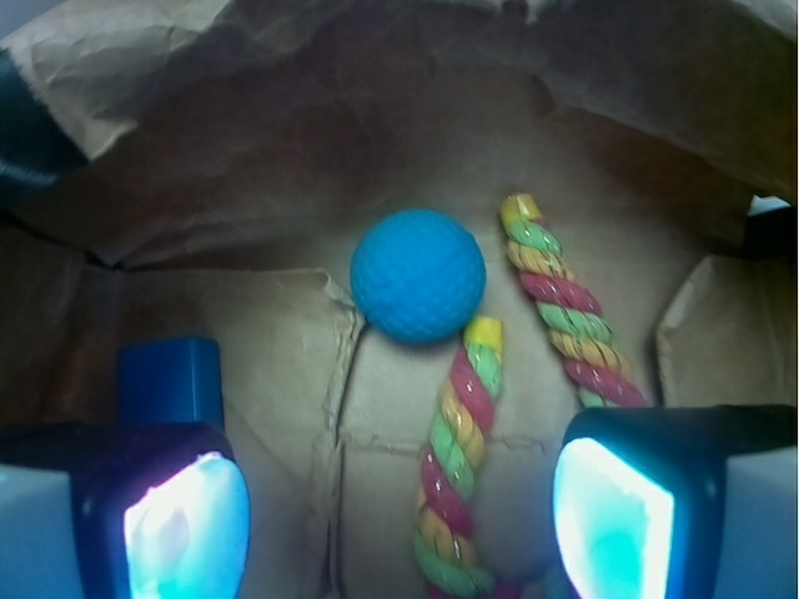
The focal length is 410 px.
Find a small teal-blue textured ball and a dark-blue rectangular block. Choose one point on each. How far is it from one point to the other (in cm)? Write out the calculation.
Small teal-blue textured ball: pixel (417, 276), depth ≈ 11.0 cm
Dark-blue rectangular block: pixel (170, 381), depth ≈ 12.9 cm
Difference in the image plane ≈ 8.3 cm
Depth difference = 12.9 - 11.0 = 1.9 cm
Distance = sqrt(difference in the image plane^2 + depth difference^2) = sqrt(8.3^2 + 1.9^2) = 8.5 cm
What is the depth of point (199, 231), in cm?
14.9
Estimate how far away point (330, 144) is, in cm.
13.0
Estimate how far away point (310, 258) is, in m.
0.151
